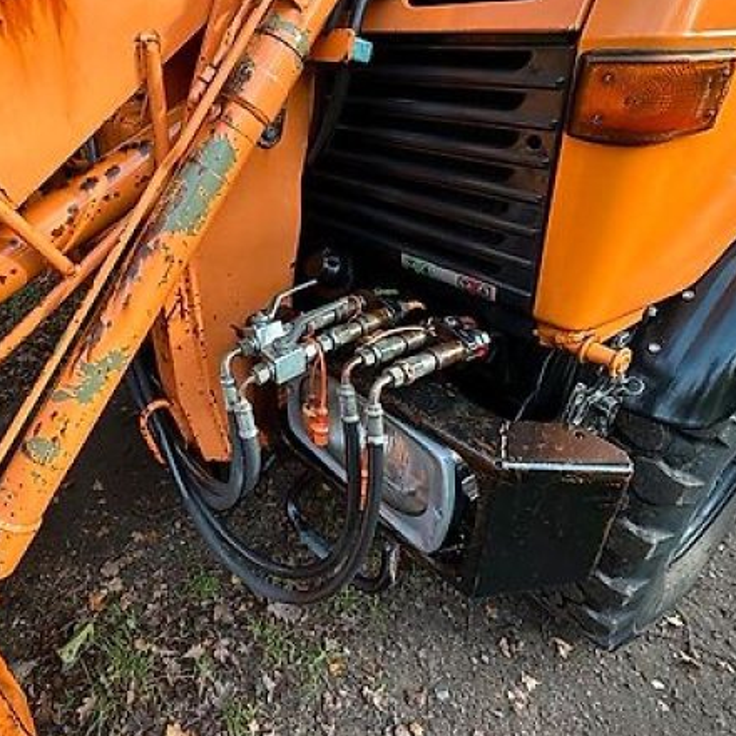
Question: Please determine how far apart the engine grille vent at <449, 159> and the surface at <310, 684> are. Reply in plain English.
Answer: It comes to 3.4 feet.

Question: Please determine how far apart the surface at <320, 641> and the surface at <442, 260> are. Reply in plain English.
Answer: It comes to 2.8 feet.

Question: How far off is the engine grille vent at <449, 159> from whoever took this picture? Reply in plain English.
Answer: Its depth is about 4.4 feet.

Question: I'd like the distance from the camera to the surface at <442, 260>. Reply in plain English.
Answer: Its depth is about 4.5 feet.

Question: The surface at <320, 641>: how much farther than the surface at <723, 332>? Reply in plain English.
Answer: 1.4 feet behind.

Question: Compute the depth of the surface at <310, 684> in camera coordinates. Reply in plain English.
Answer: 5.3 feet from the camera.

